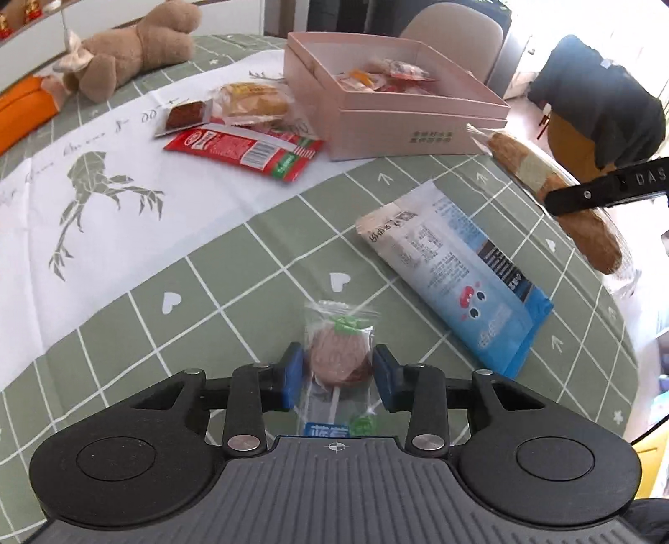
- Out of the red packet near (246,153) and the bread stick near (522,168), which one is the farther away?
- The red packet
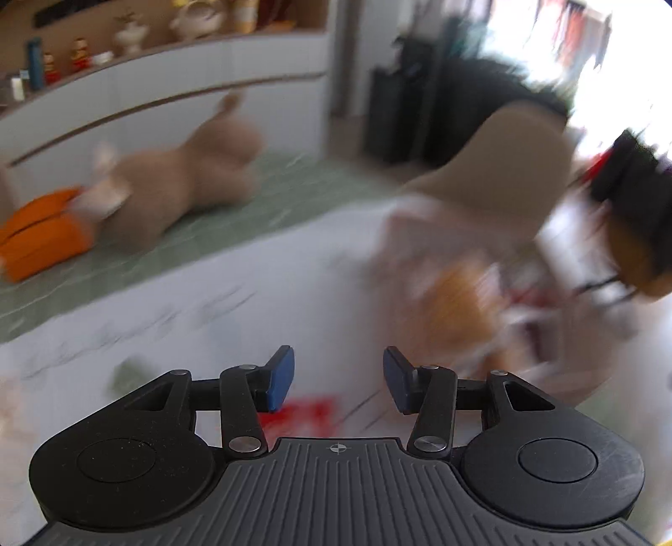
- Out of the brown plush toy near (189,181) and the bun pack near (458,303), which one is the farther away?
- The brown plush toy
